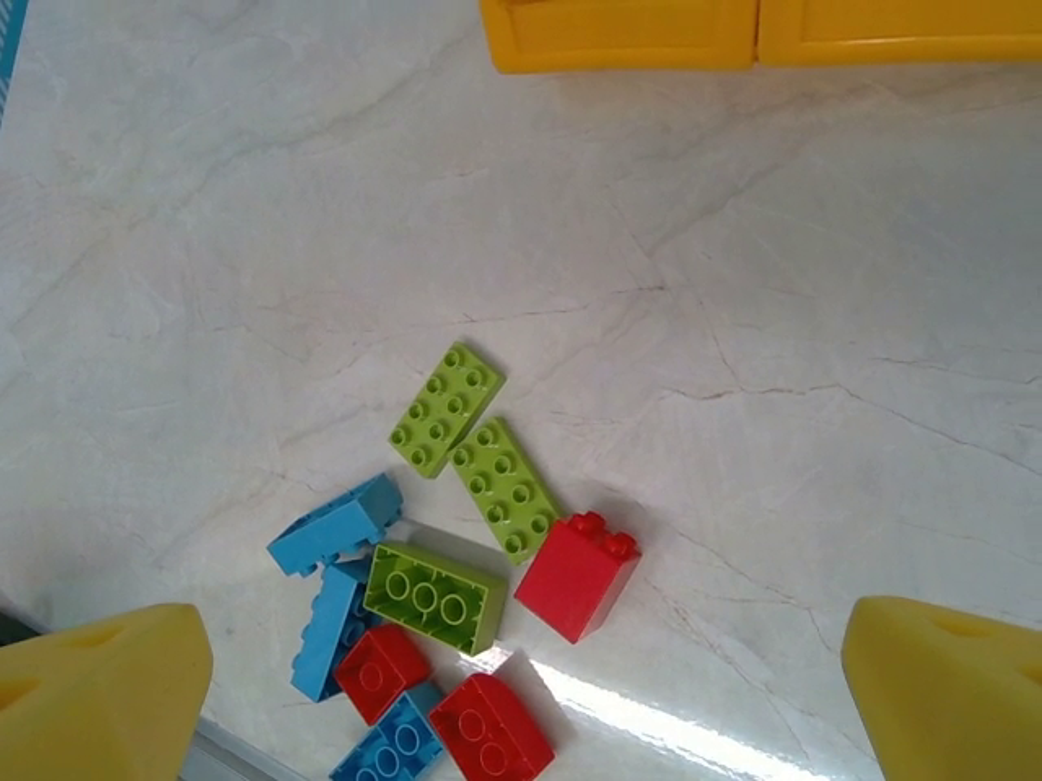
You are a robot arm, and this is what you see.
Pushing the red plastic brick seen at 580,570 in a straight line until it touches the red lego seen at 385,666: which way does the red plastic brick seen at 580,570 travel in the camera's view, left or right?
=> Left
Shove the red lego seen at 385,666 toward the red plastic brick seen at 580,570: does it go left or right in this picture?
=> Right
